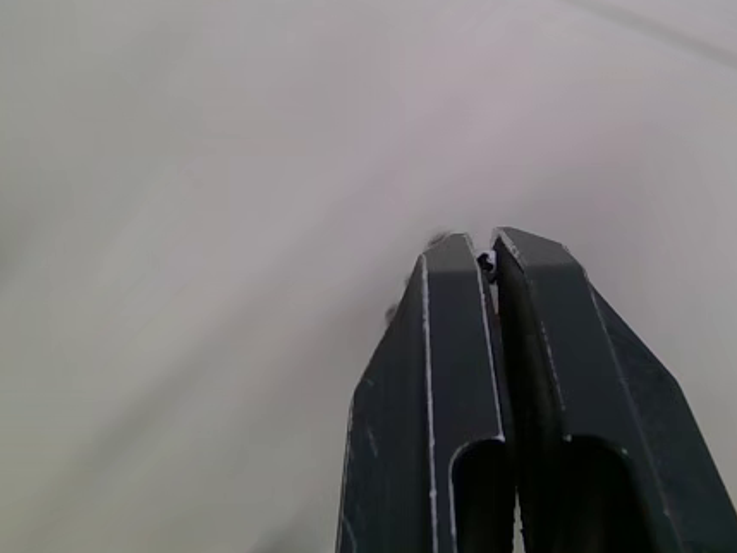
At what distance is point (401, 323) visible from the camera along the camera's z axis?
2.94 inches

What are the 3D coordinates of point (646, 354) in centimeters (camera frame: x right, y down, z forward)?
(2.9, 0.8, 6.9)

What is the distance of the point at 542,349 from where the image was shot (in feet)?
0.222

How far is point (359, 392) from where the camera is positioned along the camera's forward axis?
70 millimetres

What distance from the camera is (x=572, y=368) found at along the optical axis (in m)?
0.065

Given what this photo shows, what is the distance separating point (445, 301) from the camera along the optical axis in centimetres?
7.5

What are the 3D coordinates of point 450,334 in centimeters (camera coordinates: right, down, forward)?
(0.9, 0.6, 7.0)

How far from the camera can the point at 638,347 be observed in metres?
0.070

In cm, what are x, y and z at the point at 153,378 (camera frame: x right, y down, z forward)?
(-4.7, 2.3, 15.7)

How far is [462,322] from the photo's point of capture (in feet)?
0.235

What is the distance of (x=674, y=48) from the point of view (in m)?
0.202

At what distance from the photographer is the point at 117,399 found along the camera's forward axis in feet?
0.506
